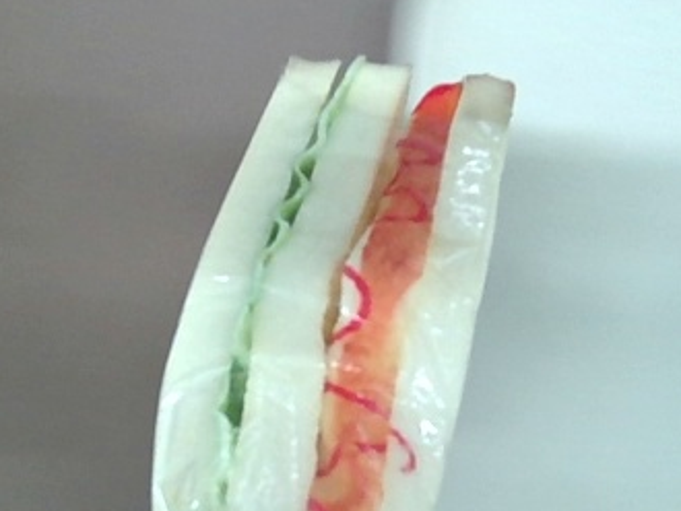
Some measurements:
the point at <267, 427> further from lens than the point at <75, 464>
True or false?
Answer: False.
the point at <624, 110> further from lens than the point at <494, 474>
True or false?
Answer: False.
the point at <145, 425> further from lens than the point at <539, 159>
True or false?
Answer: True.
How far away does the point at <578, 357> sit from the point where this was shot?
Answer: 0.323 metres.
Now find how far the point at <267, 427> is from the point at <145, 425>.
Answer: 0.249 metres.
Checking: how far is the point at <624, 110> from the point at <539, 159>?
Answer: 0.034 metres.
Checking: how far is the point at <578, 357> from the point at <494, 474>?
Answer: 0.065 metres.
